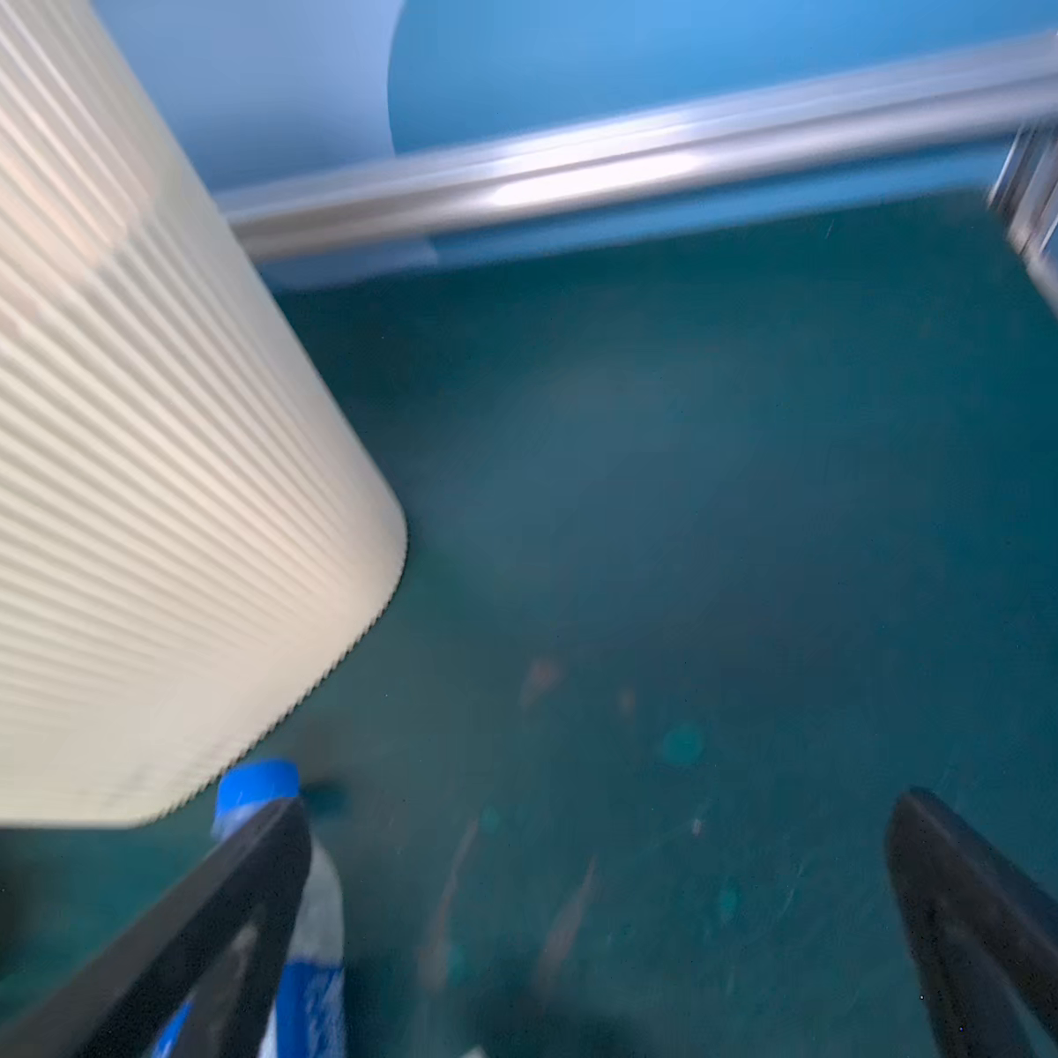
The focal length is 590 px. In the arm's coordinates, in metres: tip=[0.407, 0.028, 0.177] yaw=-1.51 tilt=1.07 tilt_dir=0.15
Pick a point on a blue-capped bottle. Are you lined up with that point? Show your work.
Blue-capped bottle: pixel (305, 1026)
Spot straight below the gripper: (643, 877)
Gap right in the image: about -0.108 m
Gap up in the image: about -0.037 m
Image right, in the arm's axes = (cos(yaw), sin(yaw)) = (cos(-1.51), sin(-1.51)) = (0.061, -0.998)
Image up, in the arm's axes = (-sin(yaw), cos(yaw)) = (0.998, 0.061)
Move = gap right * image right + gap up * image up = -0.108 * (0.061, -0.998) + (-0.037) * (0.998, 0.061) = (-0.044, 0.106) m
Goal = tip + move = (0.407, 0.028) + (-0.044, 0.106) = (0.363, 0.134) m
Length of the move = sqrt((-0.044)^2 + 0.106^2) = 0.115 m
Lined up (within 0.02 m)? 0.115 >= 0.02, so no
